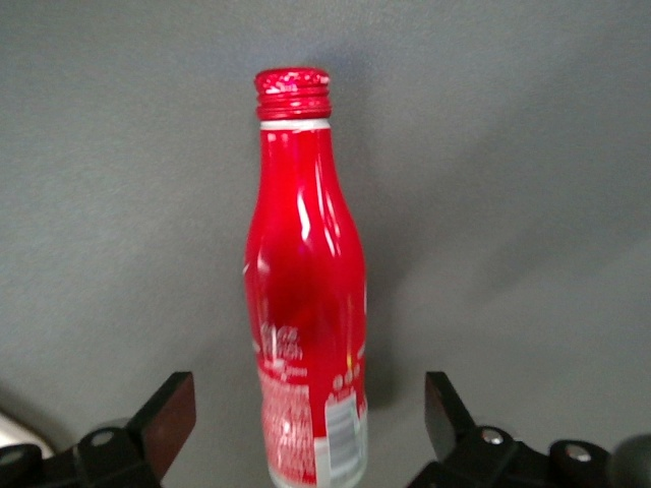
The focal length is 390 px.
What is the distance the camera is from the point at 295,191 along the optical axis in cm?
13.8

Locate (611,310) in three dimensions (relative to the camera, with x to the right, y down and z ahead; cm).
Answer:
(14.5, 3.4, 20.0)

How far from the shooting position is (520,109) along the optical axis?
169mm

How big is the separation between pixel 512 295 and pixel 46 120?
227 mm

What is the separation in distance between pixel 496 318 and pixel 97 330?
0.659 ft

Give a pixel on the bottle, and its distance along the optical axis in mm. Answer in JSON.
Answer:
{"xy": [305, 273], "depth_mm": 140}

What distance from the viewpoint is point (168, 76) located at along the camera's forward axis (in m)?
0.160

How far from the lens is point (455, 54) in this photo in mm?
161

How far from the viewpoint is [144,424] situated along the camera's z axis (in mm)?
107

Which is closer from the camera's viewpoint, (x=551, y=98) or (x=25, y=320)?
(x=551, y=98)

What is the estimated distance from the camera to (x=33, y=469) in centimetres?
9.1

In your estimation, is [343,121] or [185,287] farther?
[185,287]

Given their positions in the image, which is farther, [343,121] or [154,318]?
[154,318]

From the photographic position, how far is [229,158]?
0.171 metres

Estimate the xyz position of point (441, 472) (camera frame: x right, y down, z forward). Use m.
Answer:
(0.022, 0.044, 0.076)

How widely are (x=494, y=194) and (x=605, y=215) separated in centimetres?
5.6

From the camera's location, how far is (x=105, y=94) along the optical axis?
0.161 m

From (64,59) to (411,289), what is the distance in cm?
18.0
